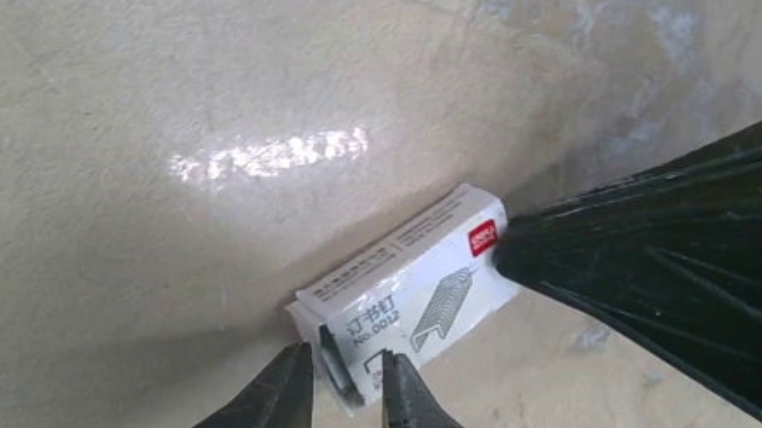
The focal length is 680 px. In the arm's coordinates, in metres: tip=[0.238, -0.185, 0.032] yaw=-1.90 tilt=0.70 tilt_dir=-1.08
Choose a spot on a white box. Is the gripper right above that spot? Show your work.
White box: at (419, 288)
Spot straight below the gripper: (330, 348)
Offset right in the picture ≈ 0.024 m
Offset up in the picture ≈ 0.009 m
Picture right, in the arm's axes = (cos(yaw), sin(yaw)) = (cos(-1.90), sin(-1.90)) = (-0.323, -0.946)
Picture up, in the arm's axes = (-sin(yaw), cos(yaw)) = (0.946, -0.323)
Move = offset right · picture right + offset up · picture up = 0.024 · (-0.323, -0.946) + 0.009 · (0.946, -0.323) = (0.001, -0.026) m
New position = tip + move = (0.238, -0.185) + (0.001, -0.026) = (0.239, -0.211) m
Distance to move = √(0.001² + (-0.026)²) = 0.026 m
Lined up (within 0.02 m)? 0.026 ≥ 0.02, so no
